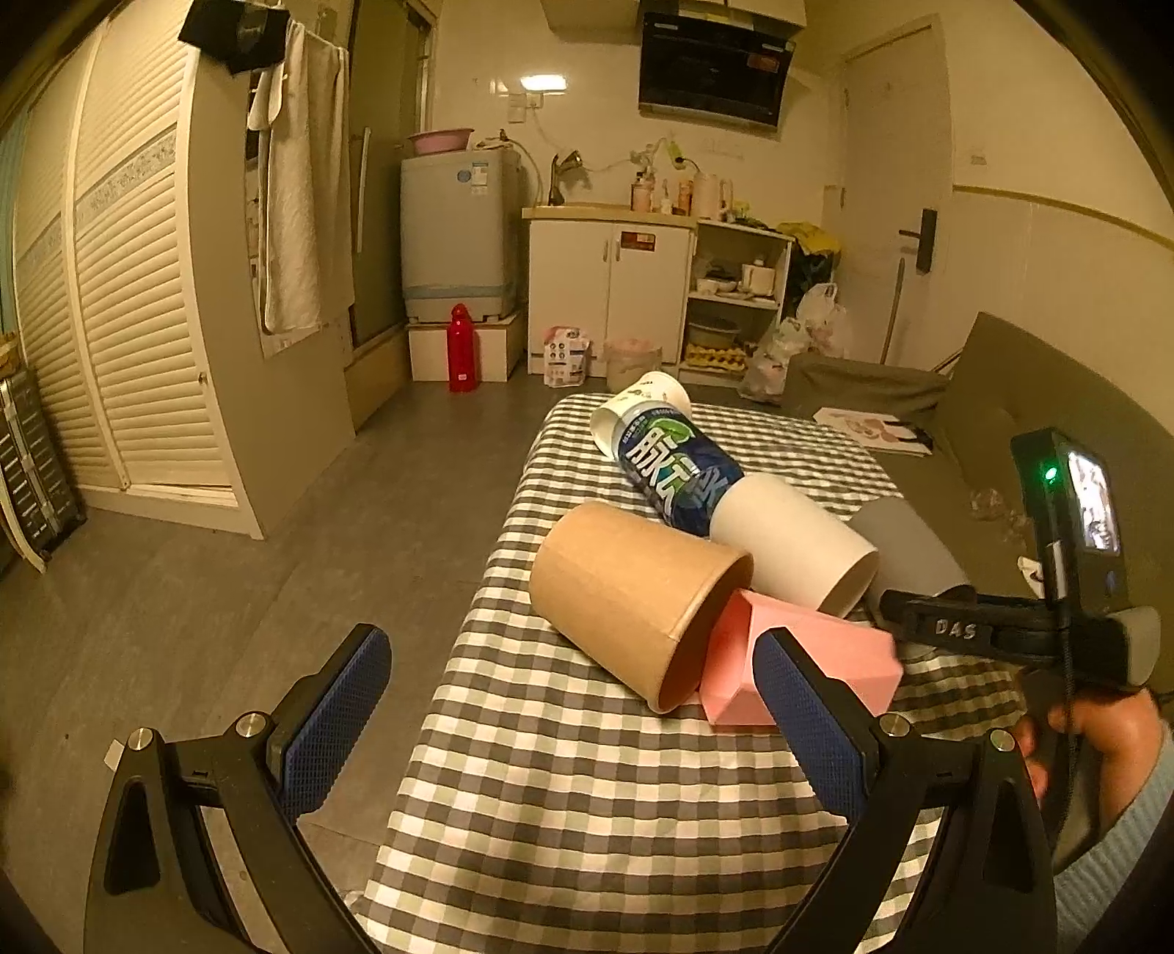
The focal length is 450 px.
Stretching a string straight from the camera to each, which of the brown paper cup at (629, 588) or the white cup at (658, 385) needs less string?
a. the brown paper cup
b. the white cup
a. the brown paper cup
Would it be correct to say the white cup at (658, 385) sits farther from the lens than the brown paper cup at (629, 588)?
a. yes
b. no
a. yes
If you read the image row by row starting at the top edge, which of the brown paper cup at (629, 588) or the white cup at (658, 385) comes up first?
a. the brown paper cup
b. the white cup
b. the white cup
